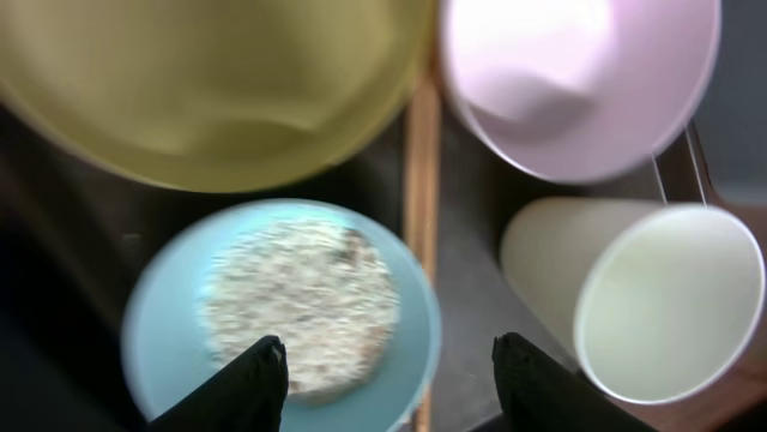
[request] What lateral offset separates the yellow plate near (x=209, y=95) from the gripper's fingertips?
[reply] Left by 79 millimeters
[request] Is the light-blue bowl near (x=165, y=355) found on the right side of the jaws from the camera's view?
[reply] No
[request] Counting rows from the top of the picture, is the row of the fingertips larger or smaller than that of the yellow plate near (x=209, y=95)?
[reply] Larger
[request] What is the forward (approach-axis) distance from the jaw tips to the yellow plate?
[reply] Roughly 110 millimeters
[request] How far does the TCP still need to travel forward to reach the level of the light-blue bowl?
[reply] Roughly 41 millimeters
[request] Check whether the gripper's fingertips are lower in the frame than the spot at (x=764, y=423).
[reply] No
